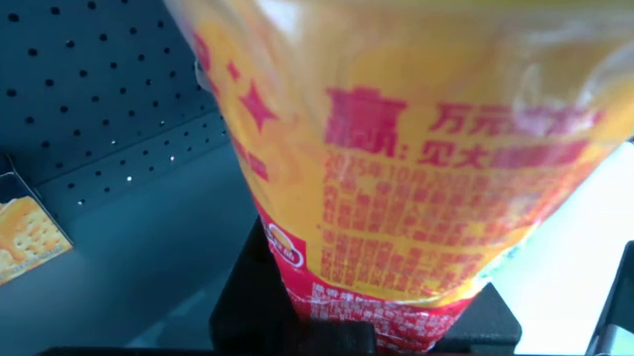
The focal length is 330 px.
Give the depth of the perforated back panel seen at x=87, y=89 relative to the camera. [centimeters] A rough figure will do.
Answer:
The camera is separated from the perforated back panel seen at x=87, y=89 by 29 cm.
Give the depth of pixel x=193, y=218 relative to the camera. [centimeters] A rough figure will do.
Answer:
The camera is separated from pixel x=193, y=218 by 36 cm.
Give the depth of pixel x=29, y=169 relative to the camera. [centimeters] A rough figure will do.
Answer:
The camera is separated from pixel x=29, y=169 by 29 cm.
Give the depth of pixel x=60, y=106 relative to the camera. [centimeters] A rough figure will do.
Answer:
The camera is separated from pixel x=60, y=106 by 28 cm.
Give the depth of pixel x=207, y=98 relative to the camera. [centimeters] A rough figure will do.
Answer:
The camera is separated from pixel x=207, y=98 by 39 cm.
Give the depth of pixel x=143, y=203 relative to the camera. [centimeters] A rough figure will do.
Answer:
The camera is separated from pixel x=143, y=203 by 37 cm.
